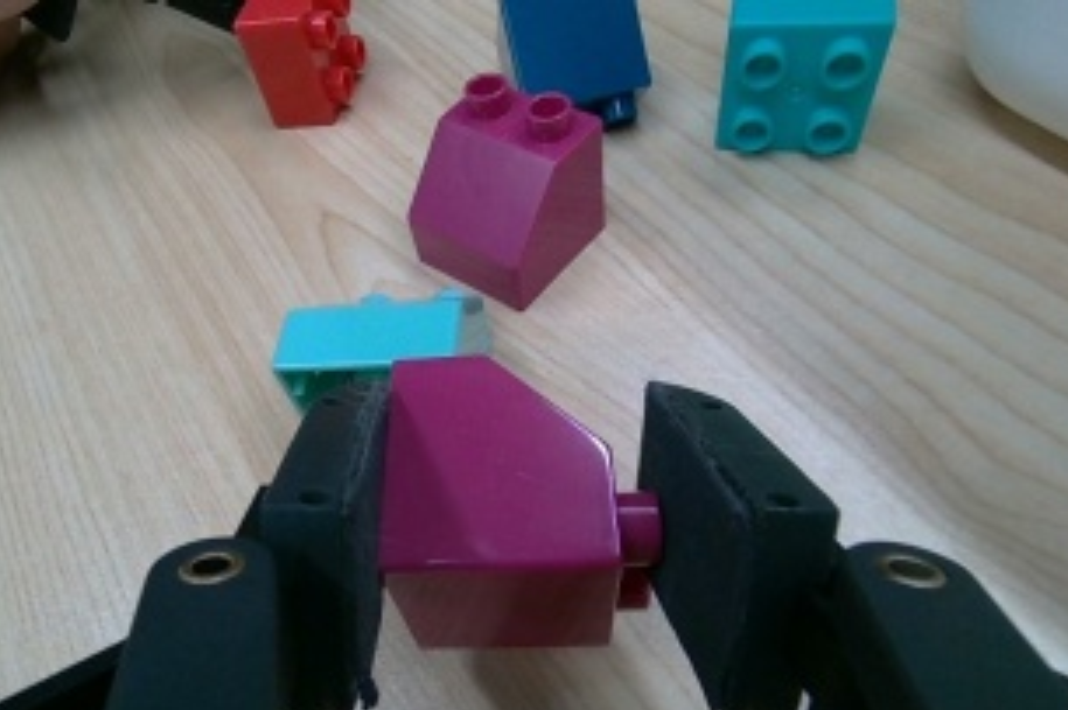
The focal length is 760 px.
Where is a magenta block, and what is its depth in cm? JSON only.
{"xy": [509, 197], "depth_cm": 15.4}
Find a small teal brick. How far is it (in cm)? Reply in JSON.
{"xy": [807, 43], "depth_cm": 15.6}
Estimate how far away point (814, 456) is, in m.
0.134
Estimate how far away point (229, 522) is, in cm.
14.9
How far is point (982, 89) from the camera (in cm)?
17.8
